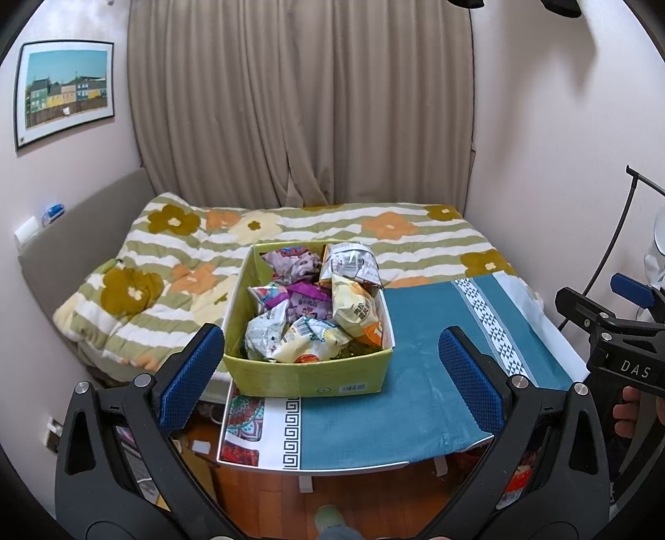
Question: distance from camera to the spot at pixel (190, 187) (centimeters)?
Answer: Looks like 144.4 cm.

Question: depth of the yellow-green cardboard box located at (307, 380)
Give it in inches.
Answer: It's 13.5 in away.

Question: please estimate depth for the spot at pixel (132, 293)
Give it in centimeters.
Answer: That's 74.6 cm.

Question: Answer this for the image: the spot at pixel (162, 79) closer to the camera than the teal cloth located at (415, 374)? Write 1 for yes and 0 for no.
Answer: 0

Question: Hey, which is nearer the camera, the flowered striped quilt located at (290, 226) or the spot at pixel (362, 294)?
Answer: The spot at pixel (362, 294) is closer.

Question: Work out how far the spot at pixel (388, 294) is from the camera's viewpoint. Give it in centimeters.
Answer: 61.0 cm, roughly.

